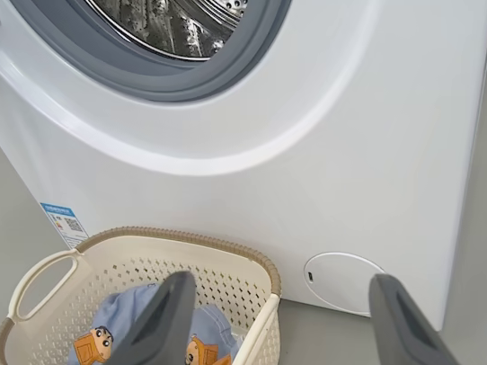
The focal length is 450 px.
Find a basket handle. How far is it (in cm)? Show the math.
Location: (63, 255)
Endpoints: (8, 316), (75, 249)
Size in pixels = sqrt((75 - 8)^2 + (316 - 249)^2) = 95 px
True size: about 10.5 cm
Distance from the camera = focal length * true size / size in pixels = 450 * 10.5 / 95 = 49.7 cm
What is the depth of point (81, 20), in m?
0.45
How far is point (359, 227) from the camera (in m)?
0.43
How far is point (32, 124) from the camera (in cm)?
53.1
